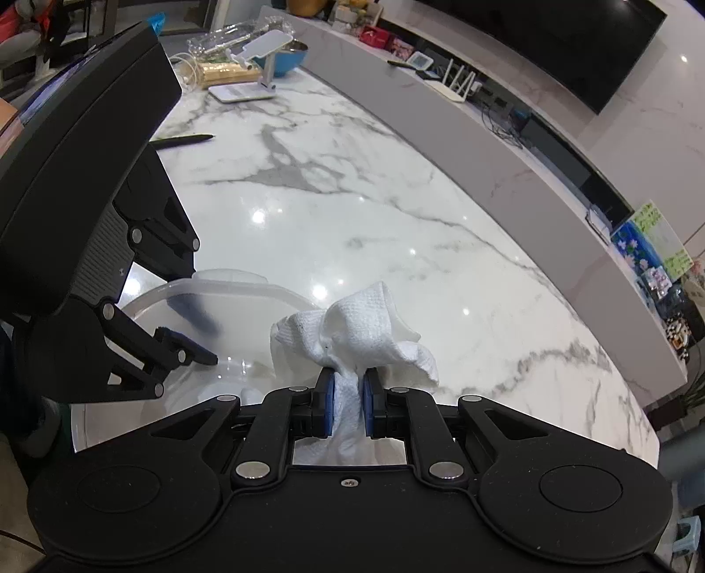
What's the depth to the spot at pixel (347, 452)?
10.7cm.
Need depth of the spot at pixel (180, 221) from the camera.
14.7cm.
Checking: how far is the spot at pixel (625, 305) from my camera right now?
89.8cm.
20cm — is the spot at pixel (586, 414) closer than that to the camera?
No.
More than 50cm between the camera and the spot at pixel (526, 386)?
No.
